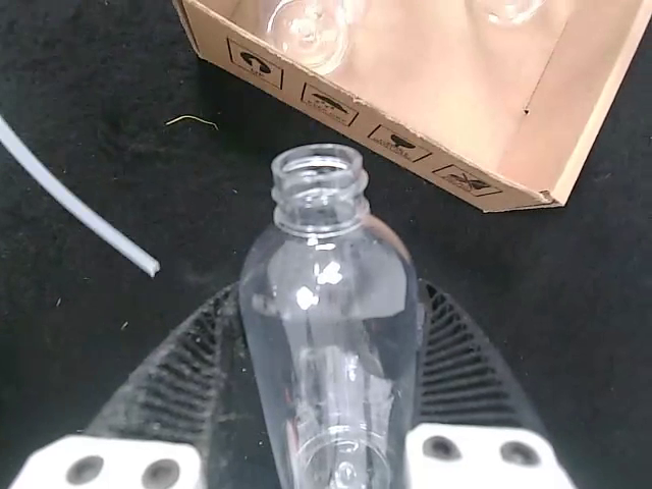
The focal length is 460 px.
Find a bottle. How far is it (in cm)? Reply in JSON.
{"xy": [331, 295], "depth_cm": 10.7}
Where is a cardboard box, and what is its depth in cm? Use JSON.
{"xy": [351, 114], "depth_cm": 18.1}
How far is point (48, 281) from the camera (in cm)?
20.2
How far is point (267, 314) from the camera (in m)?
0.112
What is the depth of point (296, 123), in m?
0.213
